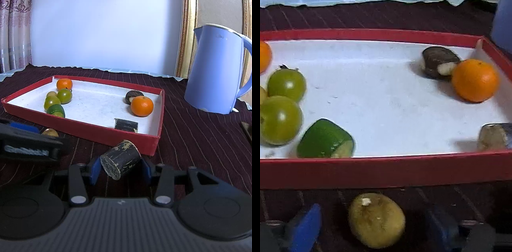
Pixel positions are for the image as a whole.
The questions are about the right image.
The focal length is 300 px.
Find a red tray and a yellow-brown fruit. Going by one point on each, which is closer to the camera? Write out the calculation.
Red tray: pixel (334, 173), depth ≈ 16.4 cm
Yellow-brown fruit: pixel (376, 221), depth ≈ 14.1 cm
Compare the depths: 14.1 < 16.4
Closer: yellow-brown fruit
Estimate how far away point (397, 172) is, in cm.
16.8
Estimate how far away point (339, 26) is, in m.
0.414
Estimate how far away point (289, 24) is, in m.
0.418
